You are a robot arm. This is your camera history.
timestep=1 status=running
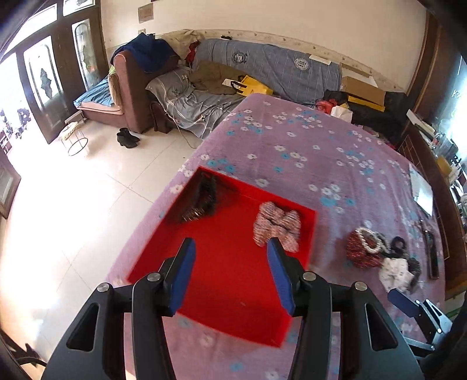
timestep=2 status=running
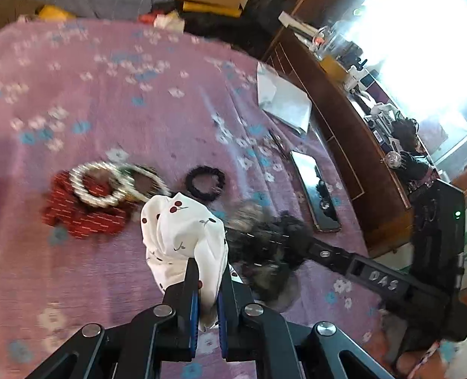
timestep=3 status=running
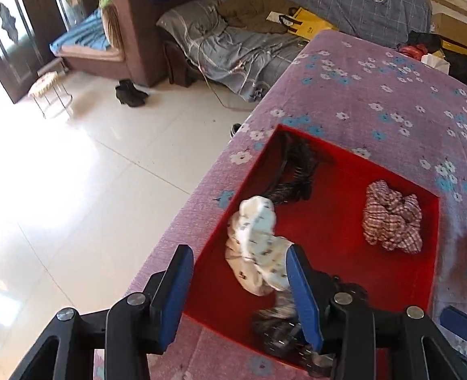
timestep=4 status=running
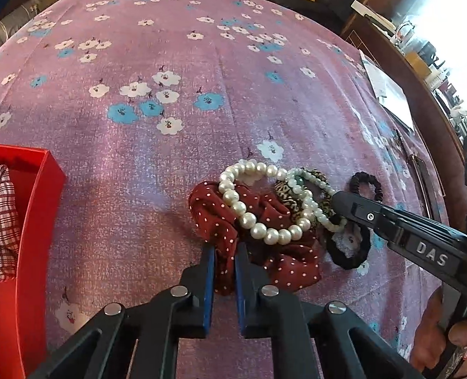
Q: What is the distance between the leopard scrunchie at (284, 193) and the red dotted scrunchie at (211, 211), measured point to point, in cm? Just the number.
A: 5.6
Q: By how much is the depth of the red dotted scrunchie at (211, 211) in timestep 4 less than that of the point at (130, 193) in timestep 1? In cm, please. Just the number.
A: 113.3
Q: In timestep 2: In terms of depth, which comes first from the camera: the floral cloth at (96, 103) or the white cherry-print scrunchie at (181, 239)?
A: white cherry-print scrunchie
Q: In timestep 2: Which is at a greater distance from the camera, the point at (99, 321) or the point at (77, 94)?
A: point at (77, 94)
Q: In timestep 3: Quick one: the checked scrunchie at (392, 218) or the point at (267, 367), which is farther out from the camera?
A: checked scrunchie at (392, 218)
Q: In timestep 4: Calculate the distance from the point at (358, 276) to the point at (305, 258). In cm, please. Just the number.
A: 8.8
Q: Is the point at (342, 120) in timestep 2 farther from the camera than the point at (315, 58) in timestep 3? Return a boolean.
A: True
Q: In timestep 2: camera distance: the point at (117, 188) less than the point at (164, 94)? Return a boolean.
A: True
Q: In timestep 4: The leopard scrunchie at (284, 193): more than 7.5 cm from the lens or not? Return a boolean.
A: True
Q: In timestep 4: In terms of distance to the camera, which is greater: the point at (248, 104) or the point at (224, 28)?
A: point at (224, 28)
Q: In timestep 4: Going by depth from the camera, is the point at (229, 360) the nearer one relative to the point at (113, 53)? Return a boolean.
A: True
